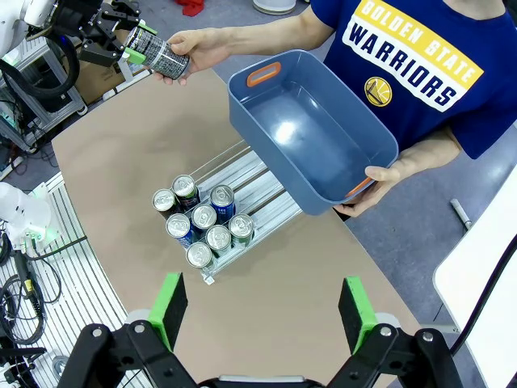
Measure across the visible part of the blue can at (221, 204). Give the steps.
True span ~ 4.6 cm
Edge pixels: (211, 205), (233, 203)
Span in pixels = sqrt((233 - 211)**2 + (205 - 203)**2) = 22 px
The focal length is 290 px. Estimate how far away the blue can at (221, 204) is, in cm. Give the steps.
Distance from the camera = focal length * true span / span in pixels = 290 * 4.6 / 22 = 60.6 cm
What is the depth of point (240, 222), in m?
0.598
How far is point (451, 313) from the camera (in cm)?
69.6
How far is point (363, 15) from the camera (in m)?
0.449
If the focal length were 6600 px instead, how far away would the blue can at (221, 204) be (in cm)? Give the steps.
Distance from the camera = focal length * true span / span in pixels = 6600 * 4.6 / 22 = 1380.0 cm
